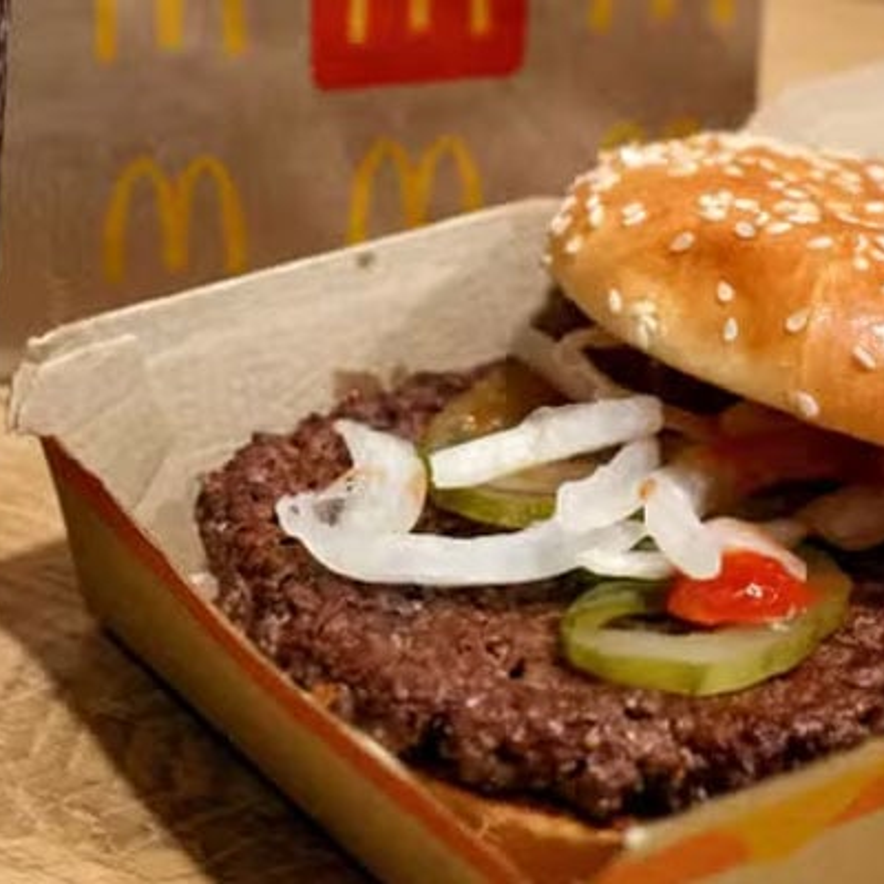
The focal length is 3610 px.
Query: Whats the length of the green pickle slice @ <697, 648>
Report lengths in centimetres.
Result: 3.2
